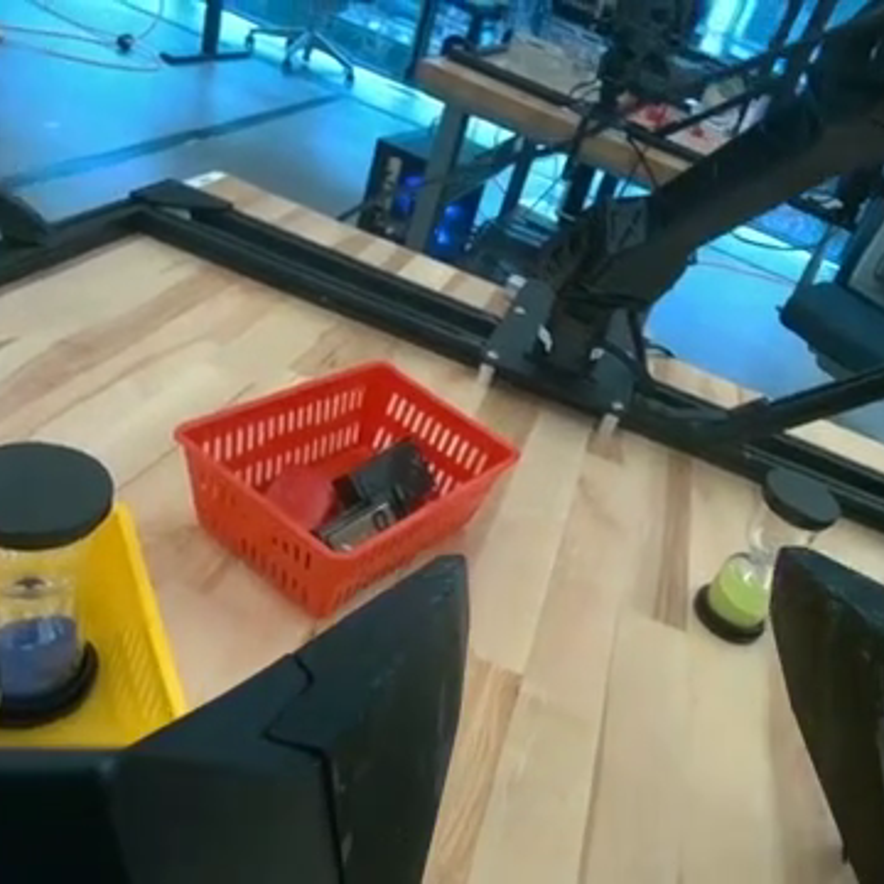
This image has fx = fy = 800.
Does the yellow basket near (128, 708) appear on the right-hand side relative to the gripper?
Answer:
No
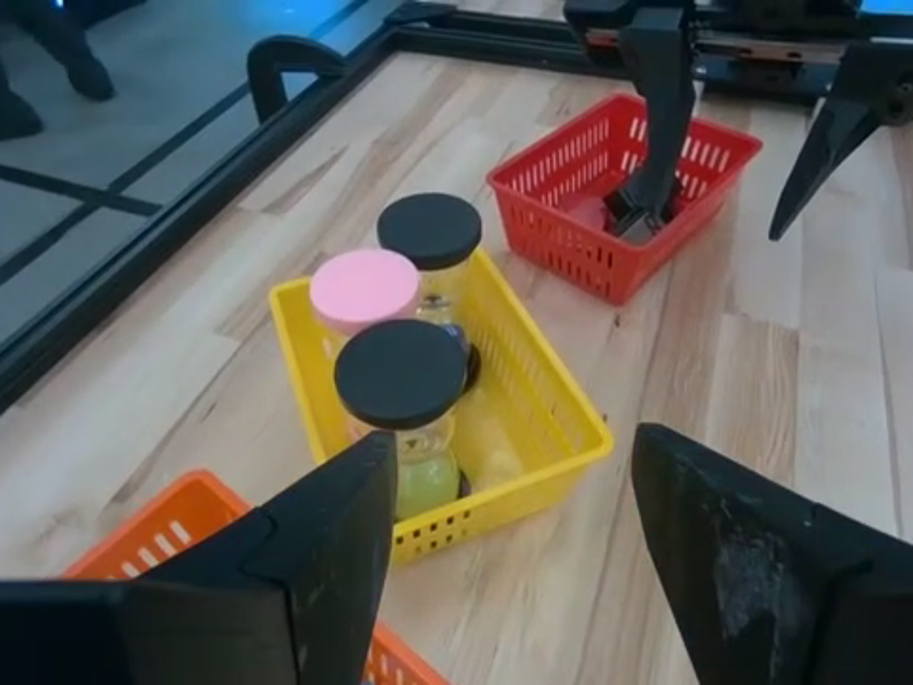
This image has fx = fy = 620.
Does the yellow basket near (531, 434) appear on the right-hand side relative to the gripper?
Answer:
Yes
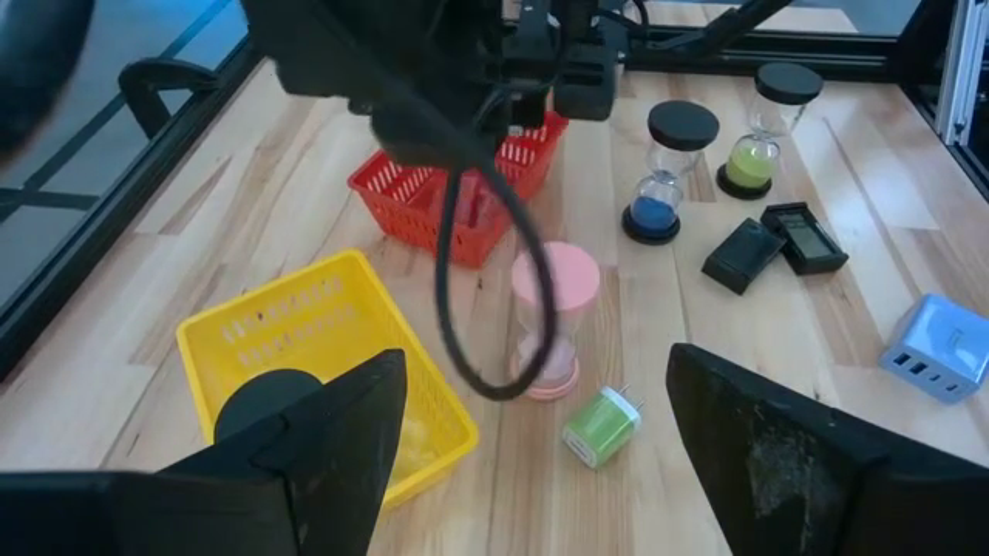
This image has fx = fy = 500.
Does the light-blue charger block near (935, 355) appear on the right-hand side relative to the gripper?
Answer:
Yes
